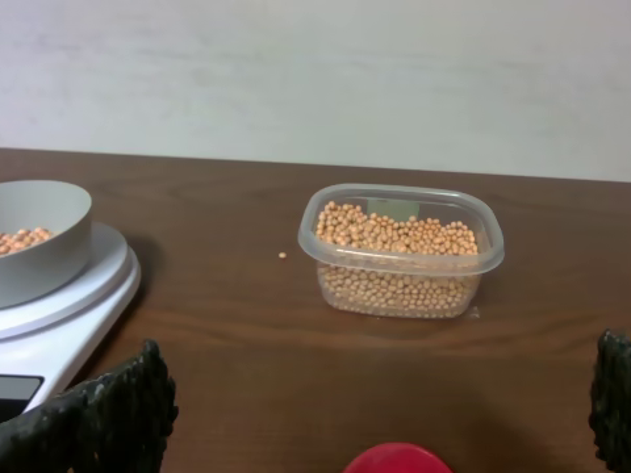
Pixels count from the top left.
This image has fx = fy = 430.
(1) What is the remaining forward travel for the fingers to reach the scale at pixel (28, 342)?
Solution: 0.151 meters
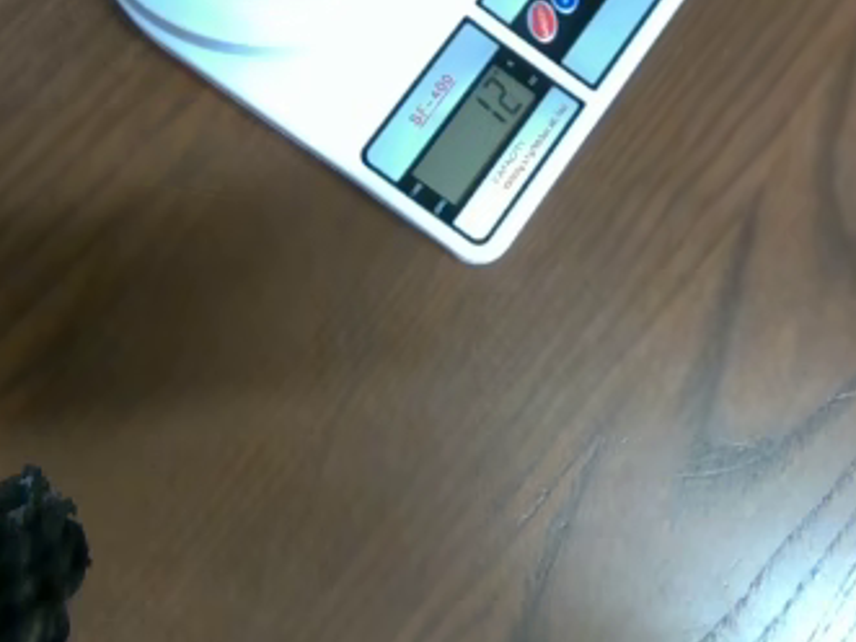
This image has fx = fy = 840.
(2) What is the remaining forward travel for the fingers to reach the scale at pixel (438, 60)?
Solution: 0.233 meters
